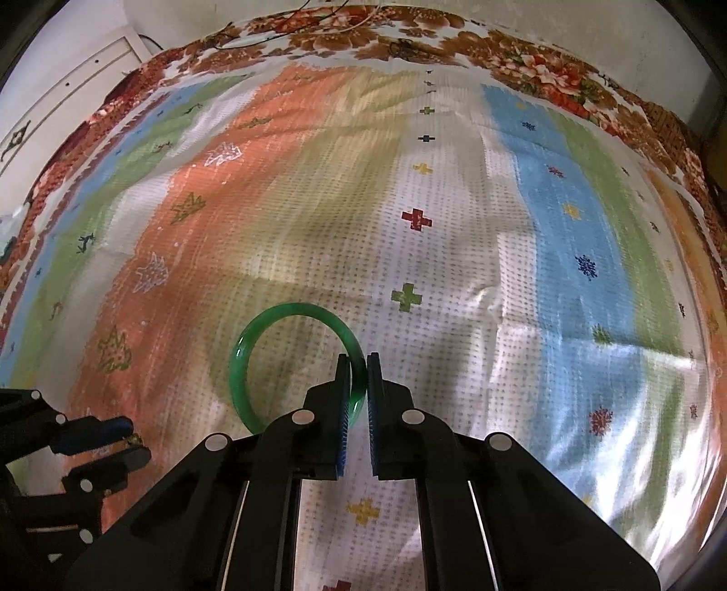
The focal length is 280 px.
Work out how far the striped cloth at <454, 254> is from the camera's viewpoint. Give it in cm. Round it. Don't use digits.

sixteen centimetres

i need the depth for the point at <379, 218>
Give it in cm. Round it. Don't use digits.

eighteen centimetres

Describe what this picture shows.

A black gripper holds a green ring above a colorful striped cloth, with a brown floral fabric along the far edge.

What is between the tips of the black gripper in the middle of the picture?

It is a smooth green ring that looks like a bangle.

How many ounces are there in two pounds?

There are 32 ounces in two pounds.

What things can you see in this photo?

I can see a green ring, a striped cloth, a brown floral fabric, some thin cables, and black gripper parts.

